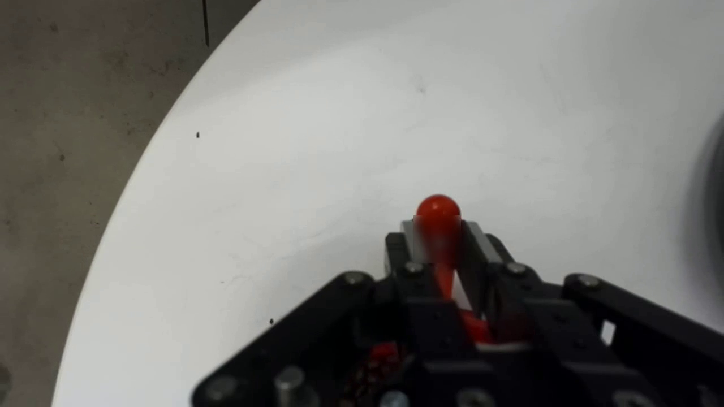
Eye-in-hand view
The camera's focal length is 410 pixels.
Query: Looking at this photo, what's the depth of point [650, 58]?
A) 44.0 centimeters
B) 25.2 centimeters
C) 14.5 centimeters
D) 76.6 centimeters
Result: B) 25.2 centimeters
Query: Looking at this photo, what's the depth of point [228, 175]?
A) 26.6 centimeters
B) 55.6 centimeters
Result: A) 26.6 centimeters
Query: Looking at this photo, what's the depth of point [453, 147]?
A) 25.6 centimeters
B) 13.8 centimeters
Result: A) 25.6 centimeters
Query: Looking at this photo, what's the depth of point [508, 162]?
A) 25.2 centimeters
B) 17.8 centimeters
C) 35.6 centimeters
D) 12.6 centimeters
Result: A) 25.2 centimeters
